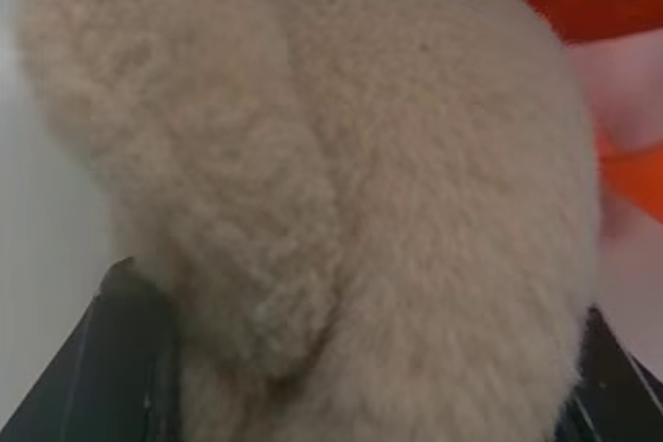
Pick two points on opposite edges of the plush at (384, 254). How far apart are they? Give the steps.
Real span ≈ 3.9 cm
Edges: (179, 310), (597, 197)
Span in pixels = √((597 − 179)² + (310 − 197)²) = 433 px
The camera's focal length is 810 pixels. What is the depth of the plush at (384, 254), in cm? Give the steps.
Distance from the camera = focal length × real span / span in pixels = 810 × 3.9 / 433 = 7.3 cm
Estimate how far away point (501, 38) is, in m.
0.08
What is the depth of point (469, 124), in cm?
7.1
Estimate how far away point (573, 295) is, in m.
0.07
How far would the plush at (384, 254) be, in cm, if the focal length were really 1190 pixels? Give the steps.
Distance from the camera = focal length × real span / span in pixels = 1190 × 3.9 / 433 = 10.7 cm
